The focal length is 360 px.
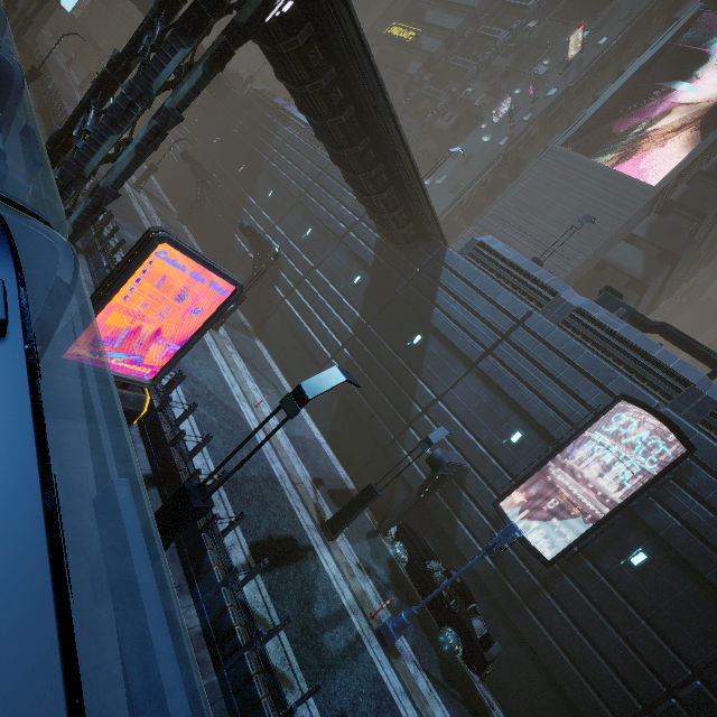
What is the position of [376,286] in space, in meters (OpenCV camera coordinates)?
(1.08, -4.21, 20.91)

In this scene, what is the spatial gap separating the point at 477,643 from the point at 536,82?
148 feet

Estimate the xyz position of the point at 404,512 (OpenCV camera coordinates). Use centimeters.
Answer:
(207, 686, 1597)

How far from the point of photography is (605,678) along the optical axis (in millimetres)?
11883

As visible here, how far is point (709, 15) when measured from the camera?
101 ft

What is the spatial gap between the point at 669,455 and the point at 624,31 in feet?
133

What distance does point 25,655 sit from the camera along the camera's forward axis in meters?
1.13

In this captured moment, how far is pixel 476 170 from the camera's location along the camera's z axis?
35000 mm

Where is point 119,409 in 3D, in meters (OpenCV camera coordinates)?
(-5.87, 1.25, 8.80)

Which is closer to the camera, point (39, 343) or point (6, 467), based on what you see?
point (6, 467)

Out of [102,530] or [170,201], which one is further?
[170,201]

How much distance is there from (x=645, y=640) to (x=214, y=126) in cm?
4615

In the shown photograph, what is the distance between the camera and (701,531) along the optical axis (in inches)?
468

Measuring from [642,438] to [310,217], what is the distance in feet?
73.2

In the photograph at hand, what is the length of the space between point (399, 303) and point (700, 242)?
107 feet

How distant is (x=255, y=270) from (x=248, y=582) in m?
20.5

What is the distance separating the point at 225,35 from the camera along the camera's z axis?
388 inches

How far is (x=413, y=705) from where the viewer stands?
9891mm

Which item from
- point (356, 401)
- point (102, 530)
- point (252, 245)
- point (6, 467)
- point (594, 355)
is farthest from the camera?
point (252, 245)

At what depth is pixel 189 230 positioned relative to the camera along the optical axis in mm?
31906

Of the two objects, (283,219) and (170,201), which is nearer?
(283,219)

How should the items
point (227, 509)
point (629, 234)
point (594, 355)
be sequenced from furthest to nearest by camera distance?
point (629, 234) > point (594, 355) > point (227, 509)

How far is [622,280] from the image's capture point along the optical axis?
2834cm
